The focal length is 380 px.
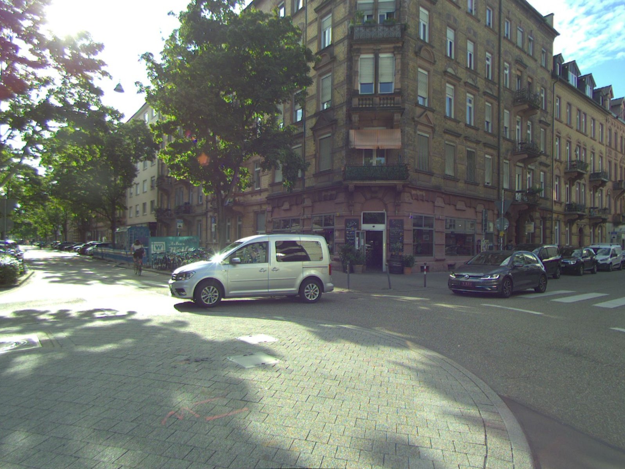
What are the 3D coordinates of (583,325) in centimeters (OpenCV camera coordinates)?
(517, 167, 746)

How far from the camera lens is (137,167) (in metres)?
53.0

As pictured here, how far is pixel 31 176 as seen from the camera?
1211 inches

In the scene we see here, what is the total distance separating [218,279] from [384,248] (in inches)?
498

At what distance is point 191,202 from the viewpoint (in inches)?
1457

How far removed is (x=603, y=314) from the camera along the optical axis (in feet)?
28.8

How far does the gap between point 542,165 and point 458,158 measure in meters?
12.9

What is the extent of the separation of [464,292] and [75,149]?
16.4 m

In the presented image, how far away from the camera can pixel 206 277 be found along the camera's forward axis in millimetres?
9386

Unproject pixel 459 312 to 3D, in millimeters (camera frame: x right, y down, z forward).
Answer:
(3190, 1628, 8396)

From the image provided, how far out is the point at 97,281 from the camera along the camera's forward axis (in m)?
14.3

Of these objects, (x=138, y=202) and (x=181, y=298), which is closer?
(x=181, y=298)

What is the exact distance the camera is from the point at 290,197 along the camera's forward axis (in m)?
24.4

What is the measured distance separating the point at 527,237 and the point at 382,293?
24.0m

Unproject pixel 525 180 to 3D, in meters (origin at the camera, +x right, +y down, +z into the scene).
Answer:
(16.81, -4.11, 30.82)

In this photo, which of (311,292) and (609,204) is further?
(609,204)

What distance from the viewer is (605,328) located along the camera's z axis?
721cm

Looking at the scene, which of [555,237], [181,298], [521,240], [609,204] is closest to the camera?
[181,298]

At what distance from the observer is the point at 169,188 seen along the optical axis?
42.3 metres

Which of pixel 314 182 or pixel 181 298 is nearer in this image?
pixel 181 298

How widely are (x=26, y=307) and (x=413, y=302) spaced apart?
8984 millimetres

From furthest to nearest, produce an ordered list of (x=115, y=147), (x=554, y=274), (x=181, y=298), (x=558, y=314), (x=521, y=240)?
1. (x=115, y=147)
2. (x=521, y=240)
3. (x=554, y=274)
4. (x=181, y=298)
5. (x=558, y=314)

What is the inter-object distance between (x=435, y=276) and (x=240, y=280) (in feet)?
36.9
